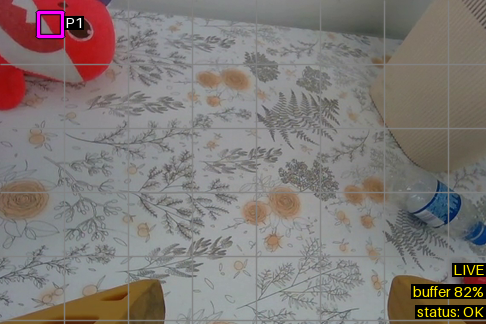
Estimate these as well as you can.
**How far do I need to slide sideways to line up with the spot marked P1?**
Left 20.8 cm.

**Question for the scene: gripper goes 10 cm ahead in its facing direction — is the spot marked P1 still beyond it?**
Yes.

